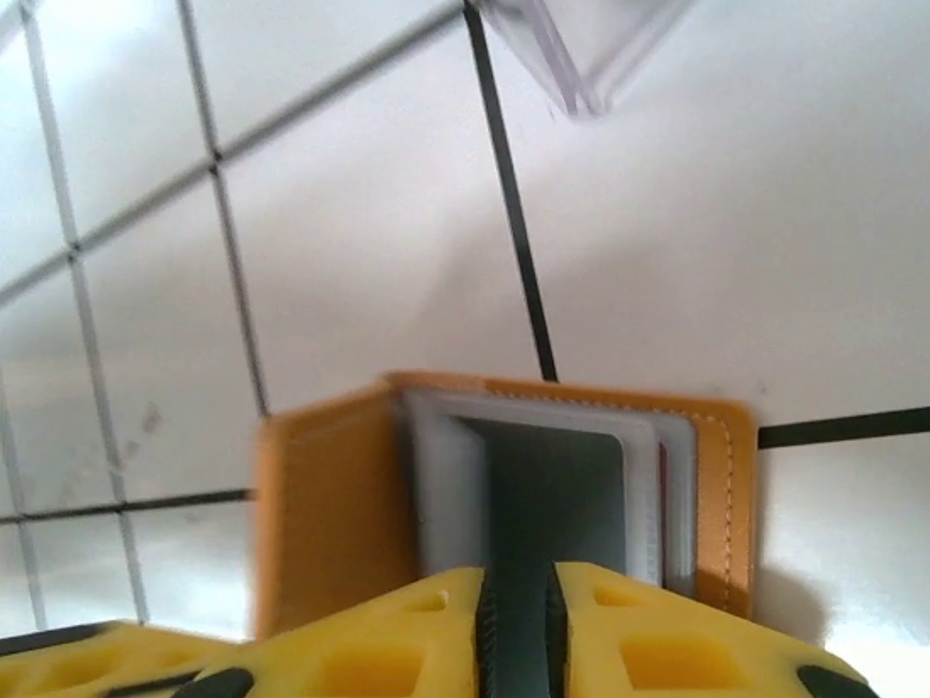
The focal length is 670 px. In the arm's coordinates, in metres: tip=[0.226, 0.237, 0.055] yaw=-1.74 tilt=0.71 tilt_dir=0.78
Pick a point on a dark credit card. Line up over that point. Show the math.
Dark credit card: pixel (549, 481)
Where the gripper would land: (642, 521)
Error right in the image ≈ -0.020 m
Error up in the image ≈ 0.005 m
Image right, in the arm's axes = (cos(yaw), sin(yaw)) = (cos(-1.74), sin(-1.74)) = (-0.168, -0.986)
Image up, in the arm's axes = (-sin(yaw), cos(yaw)) = (0.986, -0.168)
Move = error right × image right + error up × image up = -0.020 × (-0.168, -0.986) + 0.005 × (0.986, -0.168) = (0.008, 0.019) m
Goal = tip + move = (0.226, 0.237) + (0.008, 0.019) = (0.234, 0.256) m
Distance to move = √(0.008² + 0.019²) = 0.021 m
Lined up before the move (within 0.02 m)? 0.021 ≥ 0.02, so no
